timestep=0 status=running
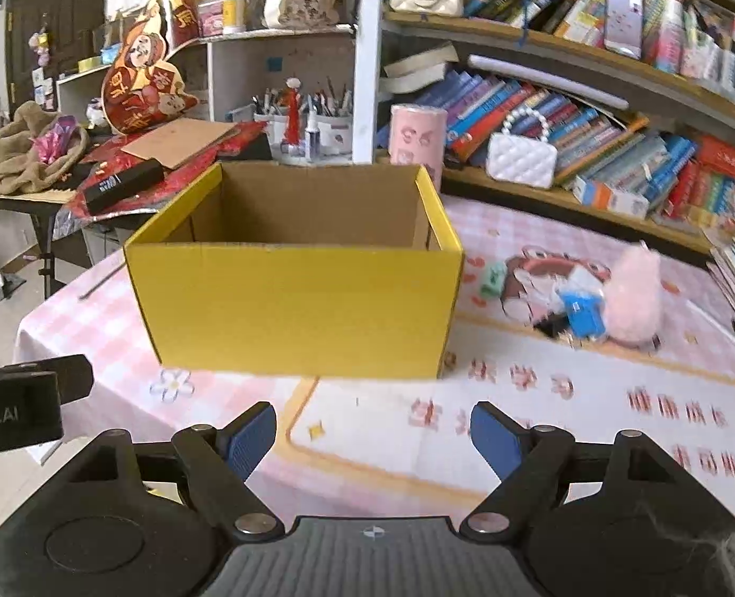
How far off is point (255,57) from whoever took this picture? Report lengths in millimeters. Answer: 915
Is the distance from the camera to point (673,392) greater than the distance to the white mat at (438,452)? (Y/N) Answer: Y.
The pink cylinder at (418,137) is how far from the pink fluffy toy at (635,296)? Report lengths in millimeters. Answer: 389
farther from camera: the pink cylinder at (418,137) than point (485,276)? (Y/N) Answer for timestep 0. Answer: Y.
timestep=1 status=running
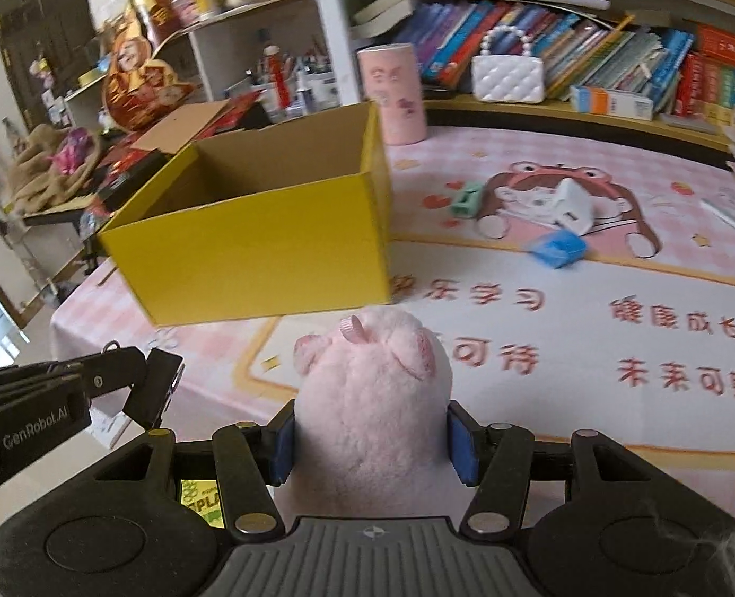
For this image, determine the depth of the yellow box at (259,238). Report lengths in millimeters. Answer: 291
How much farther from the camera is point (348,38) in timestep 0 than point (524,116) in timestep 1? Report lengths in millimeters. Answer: 272
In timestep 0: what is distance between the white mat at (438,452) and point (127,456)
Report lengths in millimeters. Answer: 234
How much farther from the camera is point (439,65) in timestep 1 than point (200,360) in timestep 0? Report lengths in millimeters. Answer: 357
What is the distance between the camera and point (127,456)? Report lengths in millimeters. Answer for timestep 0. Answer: 69
